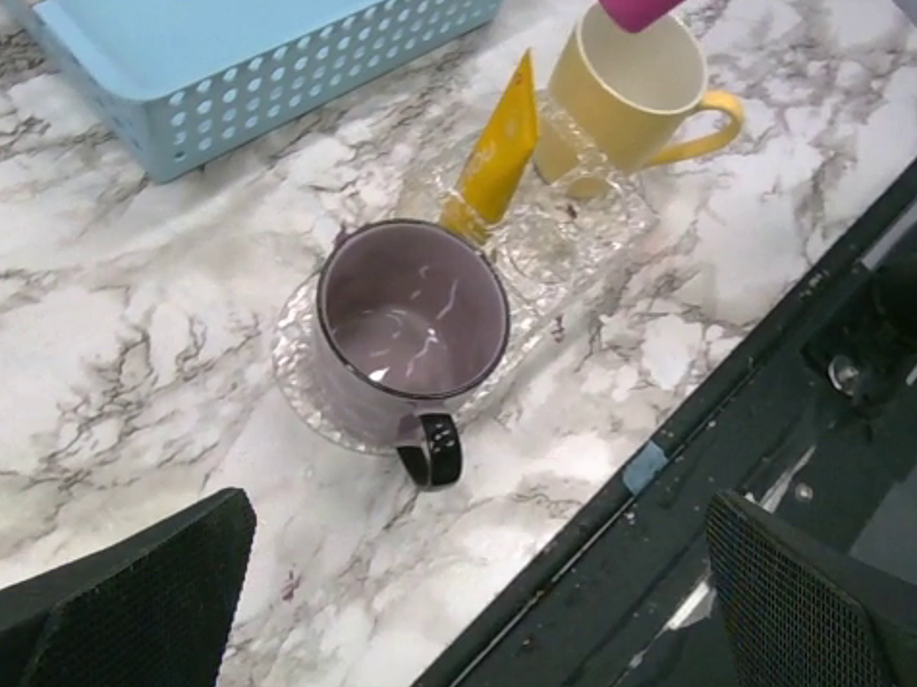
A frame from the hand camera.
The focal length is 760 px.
Q: Figure out the distance from the fingertips to the yellow toothpaste. [centimetres] Tell me briefly.
A: About 23.6 centimetres from the yellow toothpaste.
Q: Work out how far left or right the cream mug is from the claw. [centimetres] Tell me briefly.
A: 9.8 centimetres right.
Q: I need to center on the blue basket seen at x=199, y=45. Shift left or right? Tell me briefly.
A: Left for the blue basket.
